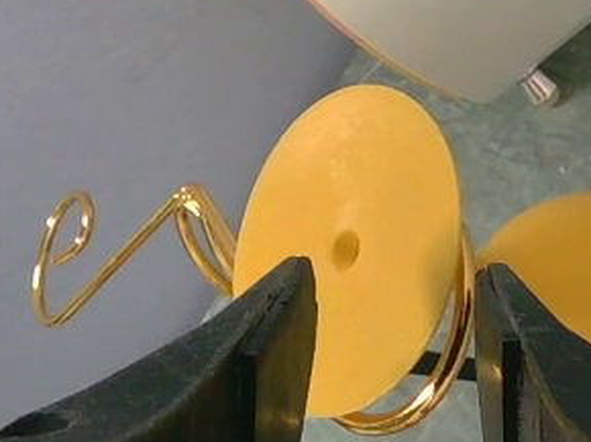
What's the camera's distance to the spot at pixel (461, 161) in millimetres? 566 mm
Say the depth of the spot at pixel (68, 121). Use millimetres. 662 mm
Give the depth of the spot at pixel (451, 216) relative to the camera. Use millimetres. 163 mm
Between the spot at pixel (68, 121) and the spot at pixel (25, 241), how far is it in millimetres? 112 mm
distance from camera to the spot at pixel (25, 241) in millimetres? 703 mm
The spot at pixel (504, 141) or the spot at pixel (386, 345): which one is nearer the camera? the spot at pixel (386, 345)
